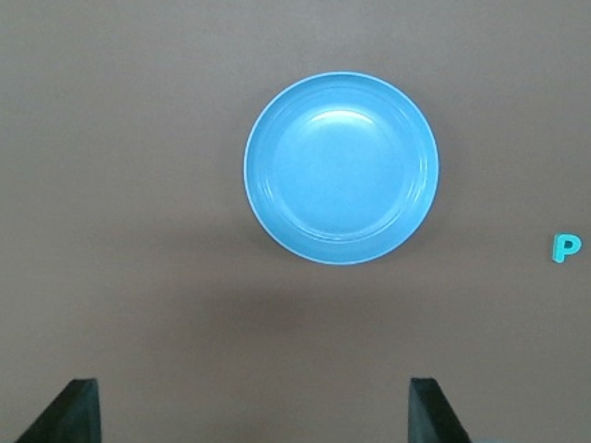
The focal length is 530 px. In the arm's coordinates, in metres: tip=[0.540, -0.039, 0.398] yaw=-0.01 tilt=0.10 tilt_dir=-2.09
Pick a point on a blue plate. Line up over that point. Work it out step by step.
Blue plate: at (342, 168)
Where the gripper would land: (297, 185)
Gap right in the picture ≈ 0.048 m
Gap up in the picture ≈ 0.017 m
Picture right, in the arm's axes = (cos(yaw), sin(yaw)) = (cos(-0.01), sin(-0.01)) = (1.000, -0.010)
Picture up, in the arm's axes = (-sin(yaw), cos(yaw)) = (0.010, 1.000)
Move = gap right × picture right + gap up × picture up = 0.048 × (1.000, -0.010) + 0.017 × (0.010, 1.000) = (0.048, 0.017) m
New position = tip + move = (0.540, -0.039) + (0.048, 0.017) = (0.588, -0.022) m
Distance to move = √(0.048² + 0.017²) = 0.051 m
Lined up to begin with (within 0.02 m)? 0.051 ≥ 0.02, so no
